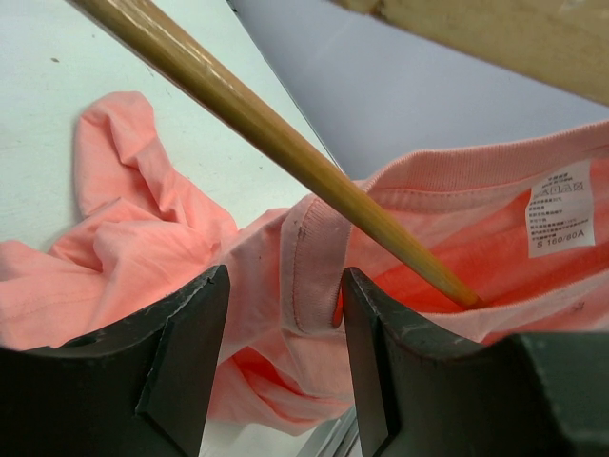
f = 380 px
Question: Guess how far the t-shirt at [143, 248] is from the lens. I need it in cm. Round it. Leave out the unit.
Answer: 32

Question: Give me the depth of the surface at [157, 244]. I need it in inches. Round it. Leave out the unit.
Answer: 13

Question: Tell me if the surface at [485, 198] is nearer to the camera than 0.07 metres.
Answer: No

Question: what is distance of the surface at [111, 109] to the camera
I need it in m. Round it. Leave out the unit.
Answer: 0.39

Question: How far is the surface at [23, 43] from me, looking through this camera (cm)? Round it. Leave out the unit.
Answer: 38

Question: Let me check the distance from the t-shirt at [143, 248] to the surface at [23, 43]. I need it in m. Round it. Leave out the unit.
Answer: 0.26

